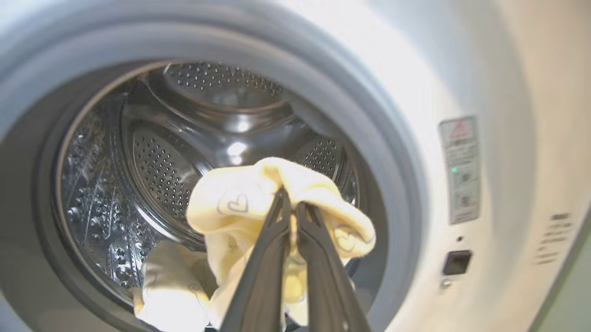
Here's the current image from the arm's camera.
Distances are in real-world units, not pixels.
Q: How distant is the spot at pixel [479, 230] from the spot at pixel [544, 245]? Reply in plain English.
A: About 73 mm, straight-line.
Q: Could you estimate how far the spot at pixel [544, 245] is from the camera? Reply in plain English.
A: Looks like 185 mm.
Q: Checking: how far is the spot at pixel [419, 70] from the spot at pixel [470, 244]? Reply in plain English.
A: Estimated: 146 mm.
